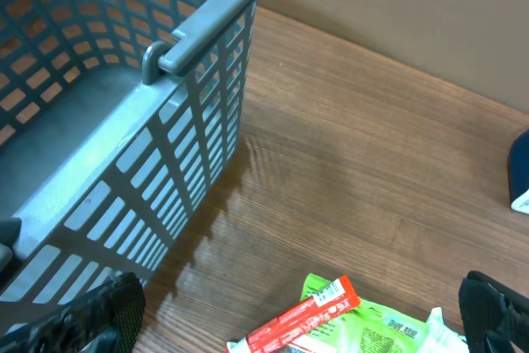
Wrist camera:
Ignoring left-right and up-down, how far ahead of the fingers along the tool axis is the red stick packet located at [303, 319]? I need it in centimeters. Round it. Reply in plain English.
Ignoring sideways offset, the red stick packet located at [303, 319] is ahead of the fingertips along the tool axis by 16 centimeters.

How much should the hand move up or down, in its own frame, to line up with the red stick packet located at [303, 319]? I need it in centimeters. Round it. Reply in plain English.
The TCP, moving up or down in the tool frame to center on the red stick packet located at [303, 319], needs to go 21 centimeters down.

